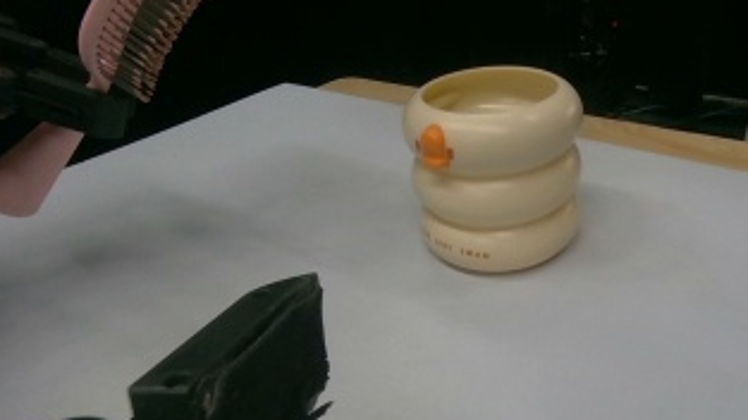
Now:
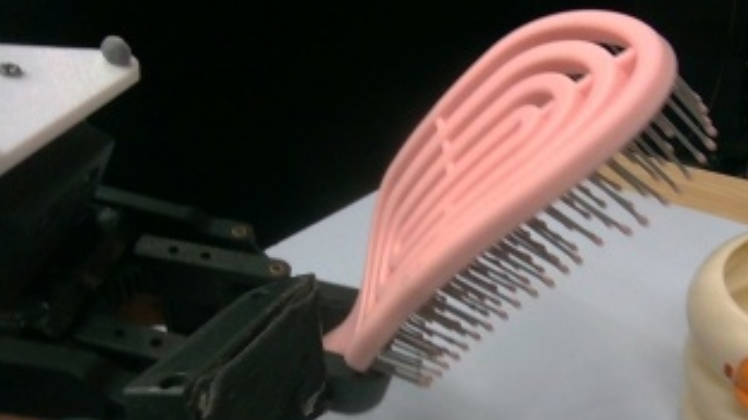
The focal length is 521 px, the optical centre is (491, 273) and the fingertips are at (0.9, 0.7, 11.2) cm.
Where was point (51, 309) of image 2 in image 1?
out of view
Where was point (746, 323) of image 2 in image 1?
[431, 112]
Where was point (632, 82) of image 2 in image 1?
out of view
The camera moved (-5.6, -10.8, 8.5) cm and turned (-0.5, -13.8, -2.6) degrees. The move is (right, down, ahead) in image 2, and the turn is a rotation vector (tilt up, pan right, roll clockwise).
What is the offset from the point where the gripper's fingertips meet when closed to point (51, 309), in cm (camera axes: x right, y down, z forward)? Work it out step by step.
Match in image 1: out of view, so can't triangulate
Depth ~ 14.0 cm
Right of the camera = (x - centre x) * depth / focal length = (51 - 491) * 14.0 / 521 = -11.8 cm
Down from the camera = (y - centre y) * depth / focal length = (309 - 273) * 14.0 / 521 = 1.0 cm
From the fingertips = (right, down, depth) - fingertips = (-11.8, 1.0, 14.0) - (0.9, 0.7, 11.2) = (-12.7, 0.3, 2.8) cm
Between the fingers? no
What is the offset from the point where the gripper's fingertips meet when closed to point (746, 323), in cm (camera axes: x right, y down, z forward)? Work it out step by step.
Match in image 1: (431, 112)
Lens distortion: small
Without the rotation = (431, 112) rotated by (0.5, 13.8, 2.6) degrees = (565, 107)
Disparity in y = 107 - 323 = -216 px
Pixels from centre = 107 - 273 = -166 px
Depth = (focal length * move down - pixels from centre * move ahead) / disparity = (521 * (-10.8) - (-166) * 8.5) / (-216) = (-5626.8 - (-1411)) / (-216) = -4215.8 / (-216) = 19.5 cm
Right of the camera = (x - centre x) * depth / focal length = (746 - 491) * 19.5 / 521 = 9.5 cm
Down from the camera = (y - centre y) * depth / focal length = (323 - 273) * 19.5 / 521 = 1.9 cm
From the fingertips = (right, down, depth) - fingertips = (9.5, 1.9, 19.5) - (0.9, 0.7, 11.2) = (8.6, 1.2, 8.3) cm
Between the fingers? no
